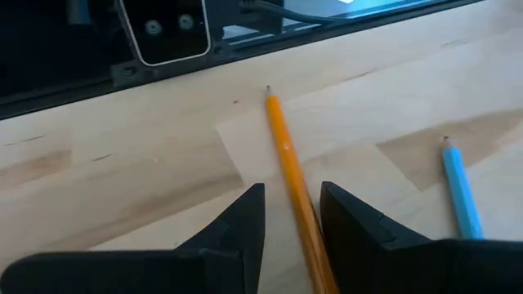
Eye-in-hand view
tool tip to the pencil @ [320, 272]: 3.1 centimeters
